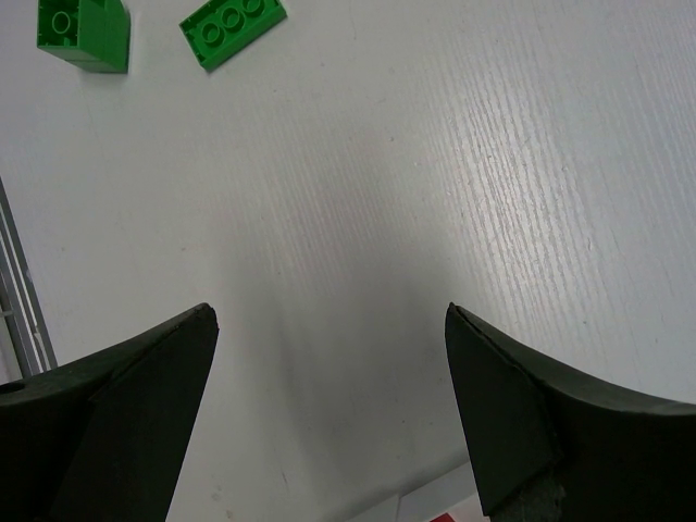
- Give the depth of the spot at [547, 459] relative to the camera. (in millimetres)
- about 74 millimetres
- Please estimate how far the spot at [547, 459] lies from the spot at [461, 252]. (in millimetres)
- about 187 millimetres
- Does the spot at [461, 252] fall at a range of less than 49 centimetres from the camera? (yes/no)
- yes
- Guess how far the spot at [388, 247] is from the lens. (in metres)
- about 0.263 metres
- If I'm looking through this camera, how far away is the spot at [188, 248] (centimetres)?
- about 29.4 centimetres
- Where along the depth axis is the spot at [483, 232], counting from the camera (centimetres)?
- about 25.0 centimetres
